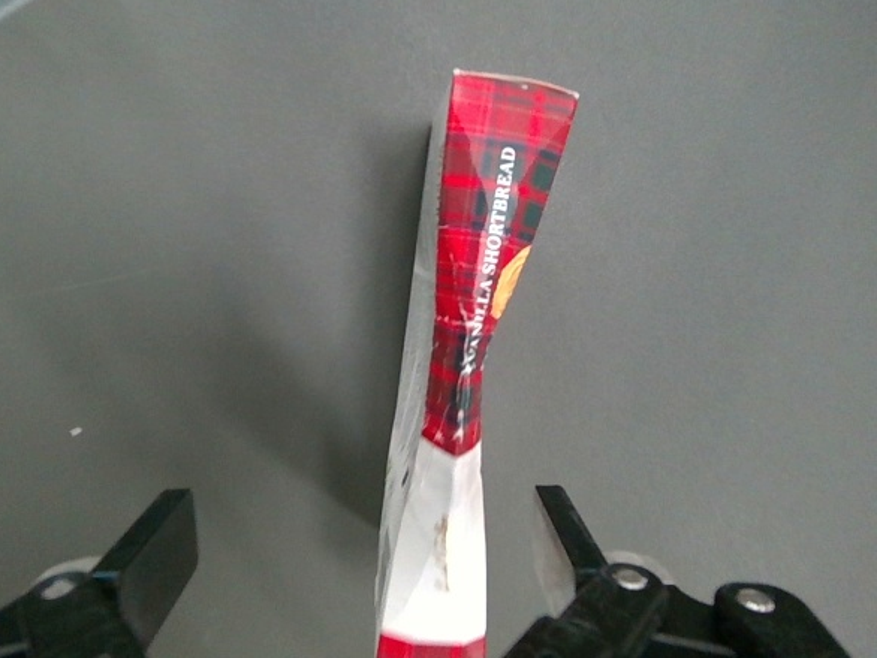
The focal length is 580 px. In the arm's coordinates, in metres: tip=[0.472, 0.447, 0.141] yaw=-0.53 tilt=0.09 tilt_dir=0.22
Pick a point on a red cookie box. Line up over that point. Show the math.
Red cookie box: at (481, 316)
Spot straight below the gripper: (359, 382)
Gap right in the image: about 0.039 m
Gap up in the image: about 0.047 m
Image right, in the arm's axes = (cos(yaw), sin(yaw)) = (cos(-0.53), sin(-0.53)) = (0.863, -0.506)
Image up, in the arm's axes = (-sin(yaw), cos(yaw)) = (0.506, 0.863)
Move = gap right * image right + gap up * image up = 0.039 * (0.863, -0.506) + 0.047 * (0.506, 0.863) = (0.057, 0.021) m
New position = tip + move = (0.472, 0.447) + (0.057, 0.021) = (0.529, 0.468) m
Length of the move = sqrt(0.057^2 + 0.021^2) = 0.061 m
Lined up already (within 0.02 m)? 0.061 >= 0.02, so no
